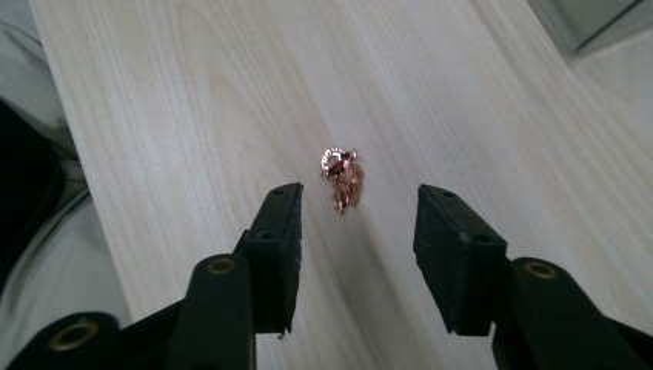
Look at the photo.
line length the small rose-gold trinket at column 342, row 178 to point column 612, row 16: 12.6 centimetres
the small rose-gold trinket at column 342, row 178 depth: 14.4 centimetres
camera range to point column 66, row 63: 15.4 centimetres
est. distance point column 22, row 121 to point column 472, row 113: 29.5 centimetres
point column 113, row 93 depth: 15.2 centimetres
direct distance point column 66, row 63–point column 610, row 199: 25.0 centimetres
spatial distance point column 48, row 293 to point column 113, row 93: 15.9 centimetres
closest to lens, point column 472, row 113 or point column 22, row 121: Point column 472, row 113
